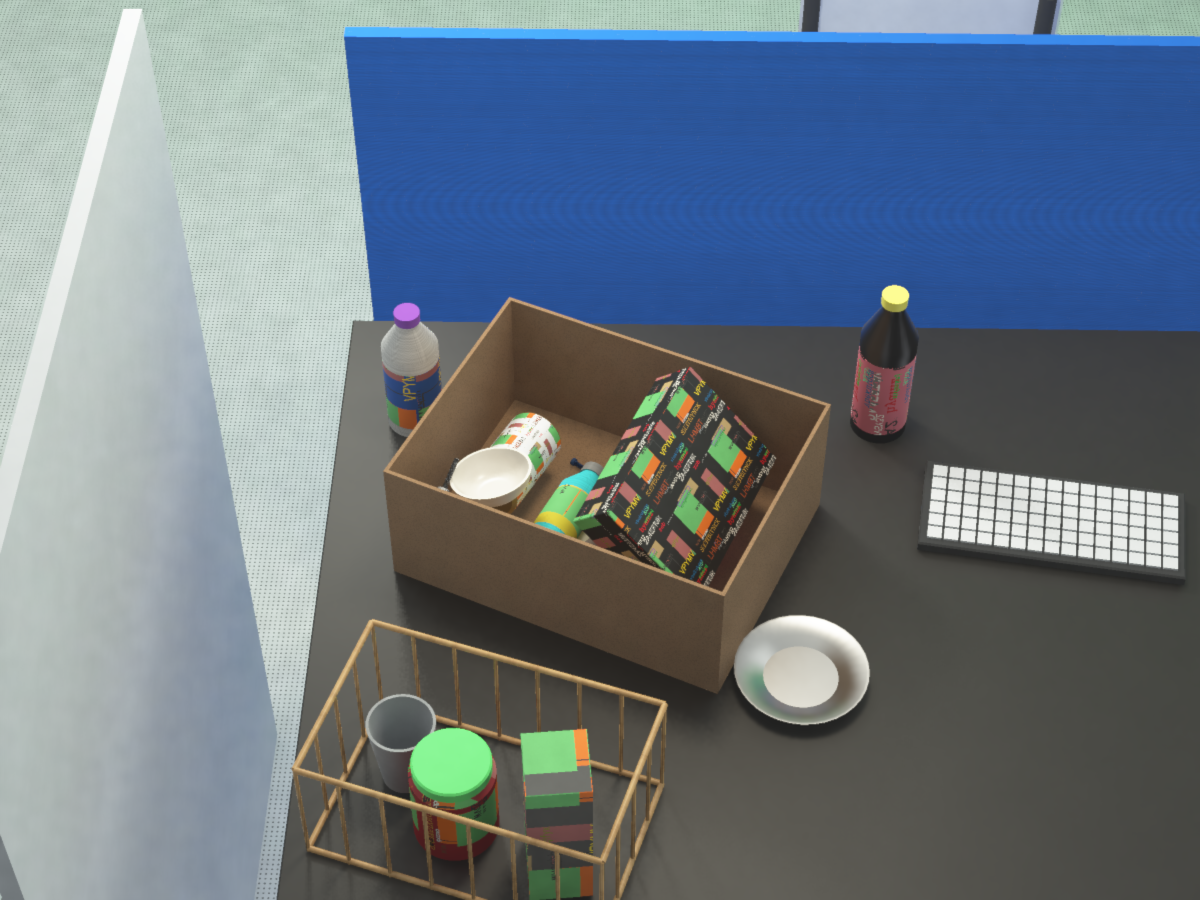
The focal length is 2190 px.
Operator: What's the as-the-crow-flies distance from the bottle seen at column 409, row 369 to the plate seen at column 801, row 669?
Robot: approximately 57 cm
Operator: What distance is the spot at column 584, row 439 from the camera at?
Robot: approximately 262 cm
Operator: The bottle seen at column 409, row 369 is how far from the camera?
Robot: approximately 254 cm
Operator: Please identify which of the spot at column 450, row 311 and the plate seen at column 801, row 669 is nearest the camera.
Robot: the plate seen at column 801, row 669
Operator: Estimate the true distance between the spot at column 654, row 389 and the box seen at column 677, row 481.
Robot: approximately 13 cm
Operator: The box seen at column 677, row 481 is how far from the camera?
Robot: approximately 239 cm
